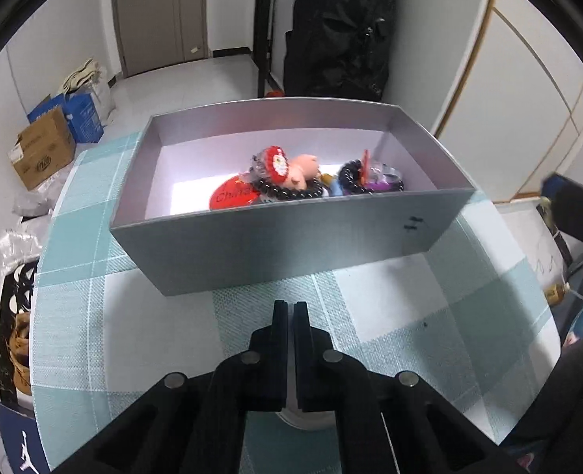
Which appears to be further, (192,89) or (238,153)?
(192,89)

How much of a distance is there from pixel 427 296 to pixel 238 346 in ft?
0.391

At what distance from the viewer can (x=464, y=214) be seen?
185 mm

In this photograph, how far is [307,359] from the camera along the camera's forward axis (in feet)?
0.249

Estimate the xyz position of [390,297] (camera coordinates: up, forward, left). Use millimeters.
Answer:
(-36, 135, -60)

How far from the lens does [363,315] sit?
0.127m

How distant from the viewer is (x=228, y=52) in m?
1.746

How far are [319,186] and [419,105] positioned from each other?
1.176 ft

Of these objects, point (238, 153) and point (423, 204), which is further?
point (238, 153)

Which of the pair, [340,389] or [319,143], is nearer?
[340,389]

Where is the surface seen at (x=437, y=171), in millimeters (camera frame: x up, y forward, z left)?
(44, 136, -96)

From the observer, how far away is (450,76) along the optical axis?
0.863 ft

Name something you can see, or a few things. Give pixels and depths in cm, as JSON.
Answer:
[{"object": "tabletop", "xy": [406, 308], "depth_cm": 13.1}, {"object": "grey box", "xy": [288, 241], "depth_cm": 10.4}, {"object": "pink toy", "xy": [304, 168], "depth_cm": 15.6}, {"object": "red disc", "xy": [229, 192], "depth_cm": 15.7}, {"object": "white badge", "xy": [308, 419], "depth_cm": 8.8}]

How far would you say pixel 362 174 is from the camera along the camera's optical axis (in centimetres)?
15.7

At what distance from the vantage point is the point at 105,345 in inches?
3.87

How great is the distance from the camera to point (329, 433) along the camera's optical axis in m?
0.088

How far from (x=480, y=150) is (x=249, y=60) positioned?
200.9 cm

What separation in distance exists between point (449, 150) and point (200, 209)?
1.607ft
